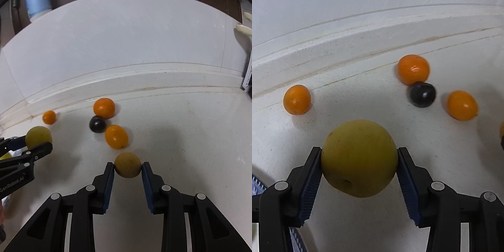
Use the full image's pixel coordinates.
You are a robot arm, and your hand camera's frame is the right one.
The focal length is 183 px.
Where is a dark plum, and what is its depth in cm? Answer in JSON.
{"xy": [421, 94], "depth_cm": 18.3}
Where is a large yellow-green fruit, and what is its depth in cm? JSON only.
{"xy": [360, 159], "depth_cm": 9.6}
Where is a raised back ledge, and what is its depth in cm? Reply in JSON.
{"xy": [331, 45], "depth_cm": 22.4}
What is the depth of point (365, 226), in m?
0.123
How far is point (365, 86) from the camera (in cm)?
22.4
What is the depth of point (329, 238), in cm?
11.7
